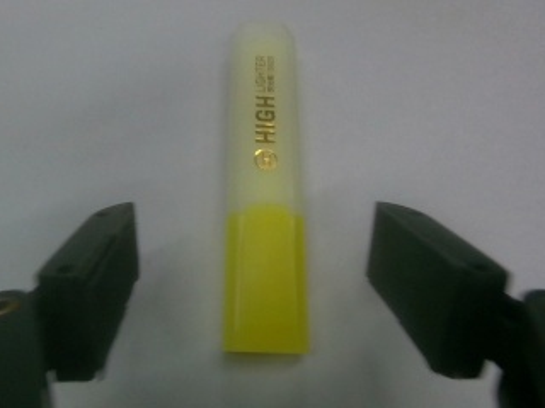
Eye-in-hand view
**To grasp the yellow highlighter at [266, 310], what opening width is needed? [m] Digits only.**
0.024

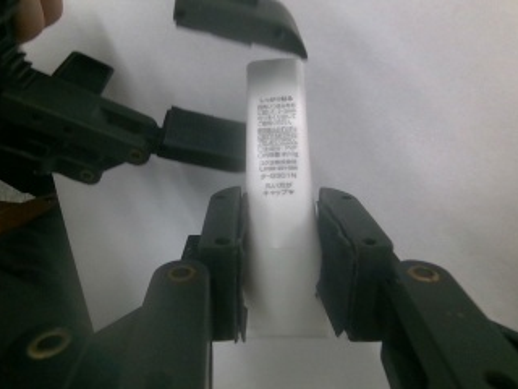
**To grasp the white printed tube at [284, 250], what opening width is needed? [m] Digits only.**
0.015

